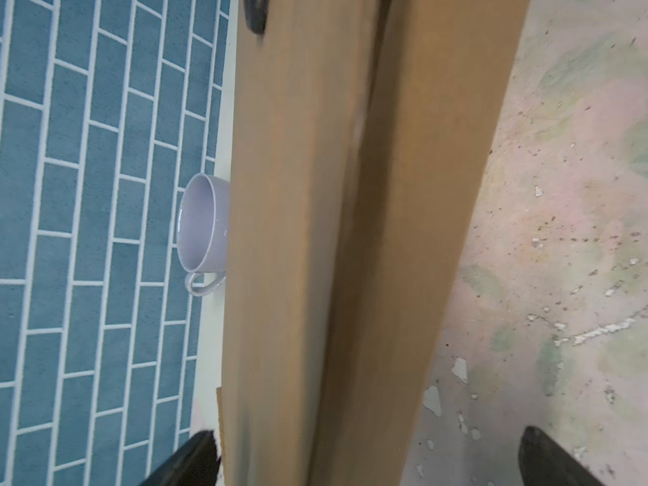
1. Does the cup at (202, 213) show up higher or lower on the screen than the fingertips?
higher
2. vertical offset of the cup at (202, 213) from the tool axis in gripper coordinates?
7.2 cm down
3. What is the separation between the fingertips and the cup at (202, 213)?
42.6 cm
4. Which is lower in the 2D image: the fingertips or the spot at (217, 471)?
the spot at (217, 471)
